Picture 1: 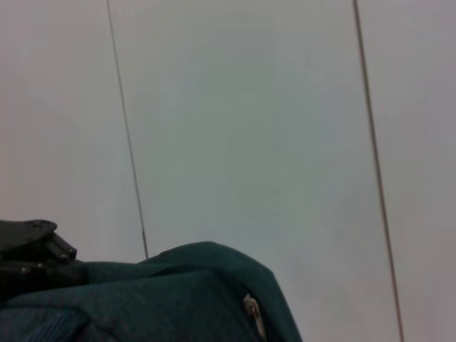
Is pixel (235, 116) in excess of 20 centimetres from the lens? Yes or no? Yes.
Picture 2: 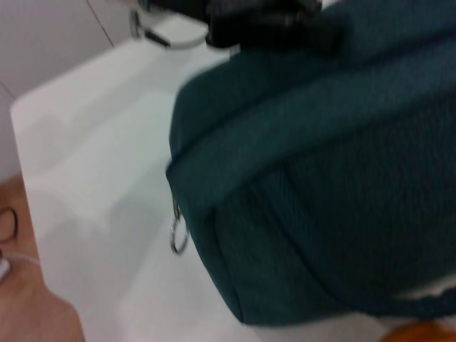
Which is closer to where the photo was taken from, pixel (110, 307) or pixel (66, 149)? Pixel (110, 307).
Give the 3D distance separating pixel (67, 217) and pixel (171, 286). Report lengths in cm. 15.1 centimetres.
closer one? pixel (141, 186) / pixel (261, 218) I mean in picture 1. Pixel (261, 218).
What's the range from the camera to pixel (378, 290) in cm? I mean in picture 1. 45.3 centimetres.
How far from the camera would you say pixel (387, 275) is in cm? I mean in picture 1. 44.6 centimetres.
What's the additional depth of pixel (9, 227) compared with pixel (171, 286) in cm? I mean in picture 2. 99.0 centimetres.
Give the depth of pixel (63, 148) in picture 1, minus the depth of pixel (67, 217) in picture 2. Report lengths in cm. 30.3 centimetres.
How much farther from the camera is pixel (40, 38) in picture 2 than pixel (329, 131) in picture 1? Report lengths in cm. 75.5 centimetres.
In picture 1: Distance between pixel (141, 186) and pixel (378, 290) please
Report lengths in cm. 36.1 centimetres.
